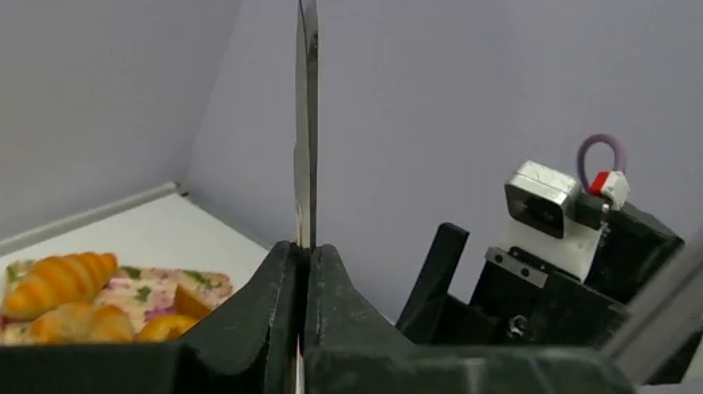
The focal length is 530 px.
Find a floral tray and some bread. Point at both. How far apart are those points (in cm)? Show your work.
Floral tray: at (141, 291), depth ~ 71.3 cm
Bread: at (73, 278), depth ~ 61.1 cm
Gap in the image plane ~ 5.6 cm
Depth gap = 71.3 - 61.1 = 10.2 cm
Straight-line distance = sqrt(gap in the image plane**2 + depth gap**2) = sqrt(5.6**2 + 10.2**2) = 11.6 cm
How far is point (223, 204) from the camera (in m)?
1.030
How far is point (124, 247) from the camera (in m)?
0.785
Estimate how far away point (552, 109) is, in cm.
75.0
